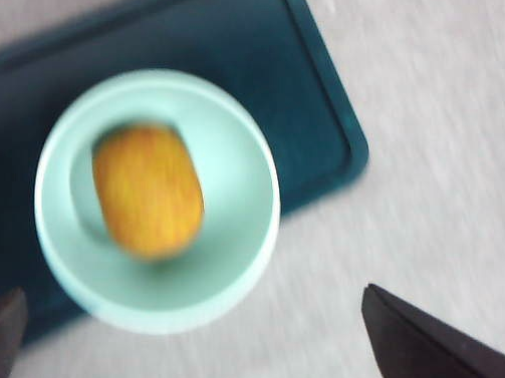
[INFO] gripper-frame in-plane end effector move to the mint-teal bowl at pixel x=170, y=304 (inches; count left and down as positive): +0.6, +2.7
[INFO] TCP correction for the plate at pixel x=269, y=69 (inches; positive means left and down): -1.8, -1.6
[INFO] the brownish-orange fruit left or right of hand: left
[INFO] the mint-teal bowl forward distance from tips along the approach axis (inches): 3.9
